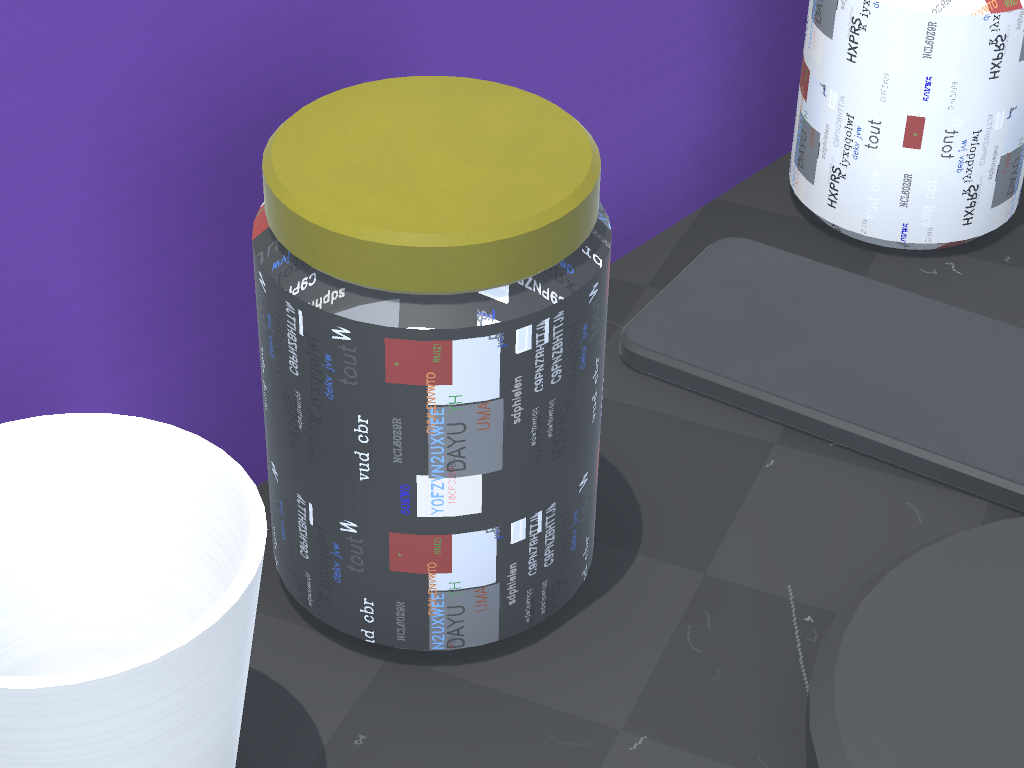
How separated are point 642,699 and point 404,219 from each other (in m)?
0.131

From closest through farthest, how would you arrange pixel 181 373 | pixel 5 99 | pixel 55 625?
pixel 5 99
pixel 55 625
pixel 181 373

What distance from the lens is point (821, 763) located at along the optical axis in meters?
0.421

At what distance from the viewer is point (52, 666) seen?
1.421 feet

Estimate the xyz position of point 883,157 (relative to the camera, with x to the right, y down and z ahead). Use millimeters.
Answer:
(113, -69, 595)

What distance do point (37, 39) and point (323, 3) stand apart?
0.082 metres

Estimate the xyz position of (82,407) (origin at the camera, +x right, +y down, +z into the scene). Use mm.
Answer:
(-99, 5, 453)

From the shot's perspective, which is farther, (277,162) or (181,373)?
(181,373)

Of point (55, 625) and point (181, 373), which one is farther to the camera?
point (181, 373)

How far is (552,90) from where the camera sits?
54.5 cm

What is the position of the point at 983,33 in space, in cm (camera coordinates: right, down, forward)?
(13.7, -10.2, 56.8)

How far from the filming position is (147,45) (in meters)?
0.423

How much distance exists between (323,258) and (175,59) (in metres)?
0.062

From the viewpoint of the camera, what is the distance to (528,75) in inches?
21.02

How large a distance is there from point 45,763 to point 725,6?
33.6 centimetres

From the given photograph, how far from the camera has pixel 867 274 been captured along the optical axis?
0.605m

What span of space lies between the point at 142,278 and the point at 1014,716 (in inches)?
8.62

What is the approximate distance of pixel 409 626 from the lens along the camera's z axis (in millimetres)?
454

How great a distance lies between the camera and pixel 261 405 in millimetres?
503

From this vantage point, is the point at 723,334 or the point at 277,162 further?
the point at 723,334

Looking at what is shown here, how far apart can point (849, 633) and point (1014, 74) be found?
21.3cm

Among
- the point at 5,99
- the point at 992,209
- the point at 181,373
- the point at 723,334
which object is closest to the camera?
the point at 5,99

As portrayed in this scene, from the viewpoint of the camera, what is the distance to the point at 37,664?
1.414ft
